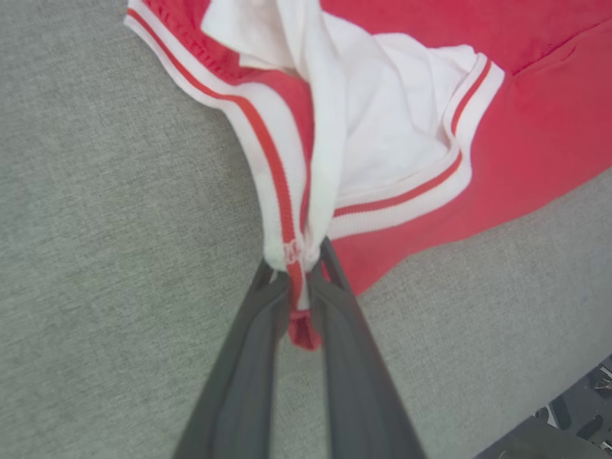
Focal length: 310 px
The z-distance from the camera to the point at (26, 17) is 132mm.
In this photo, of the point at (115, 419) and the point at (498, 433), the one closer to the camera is the point at (115, 419).
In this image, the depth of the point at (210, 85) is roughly 138mm.
